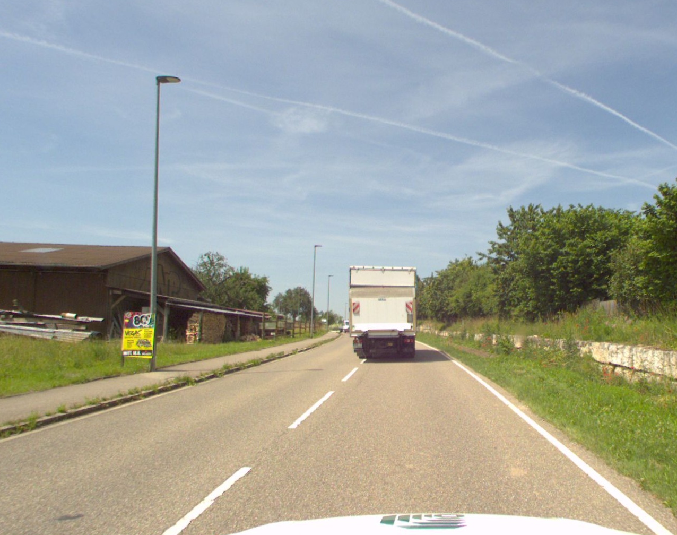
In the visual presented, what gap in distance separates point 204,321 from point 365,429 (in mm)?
26676

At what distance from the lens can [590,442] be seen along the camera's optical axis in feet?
18.9

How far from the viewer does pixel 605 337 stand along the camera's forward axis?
43.7ft

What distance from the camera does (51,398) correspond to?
394 inches

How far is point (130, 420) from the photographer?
27.7ft

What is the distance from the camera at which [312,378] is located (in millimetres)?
13973

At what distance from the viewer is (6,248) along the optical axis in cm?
3916

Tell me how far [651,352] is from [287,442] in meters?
8.05

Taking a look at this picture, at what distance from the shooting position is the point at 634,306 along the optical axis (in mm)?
15685

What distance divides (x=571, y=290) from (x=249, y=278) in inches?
2142

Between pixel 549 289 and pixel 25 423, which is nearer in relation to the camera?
pixel 25 423

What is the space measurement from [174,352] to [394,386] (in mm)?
11274

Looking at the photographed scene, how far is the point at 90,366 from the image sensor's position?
15.1 m

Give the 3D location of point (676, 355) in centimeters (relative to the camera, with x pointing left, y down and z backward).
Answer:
(-655, 165, -895)

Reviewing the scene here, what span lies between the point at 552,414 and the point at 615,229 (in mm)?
15351

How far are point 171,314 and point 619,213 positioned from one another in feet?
90.5

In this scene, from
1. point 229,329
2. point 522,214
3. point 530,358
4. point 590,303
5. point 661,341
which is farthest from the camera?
point 229,329

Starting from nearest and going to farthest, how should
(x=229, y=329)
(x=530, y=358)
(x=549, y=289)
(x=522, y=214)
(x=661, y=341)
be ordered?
(x=661, y=341) < (x=530, y=358) < (x=549, y=289) < (x=522, y=214) < (x=229, y=329)

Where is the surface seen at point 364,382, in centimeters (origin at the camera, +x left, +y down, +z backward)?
(-74, 287, -1281)

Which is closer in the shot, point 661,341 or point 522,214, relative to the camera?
point 661,341

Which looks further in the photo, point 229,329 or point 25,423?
point 229,329

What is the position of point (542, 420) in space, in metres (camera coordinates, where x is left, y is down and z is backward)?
(-3.10, 2.26, -7.22)

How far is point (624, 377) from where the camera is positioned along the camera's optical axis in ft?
35.5
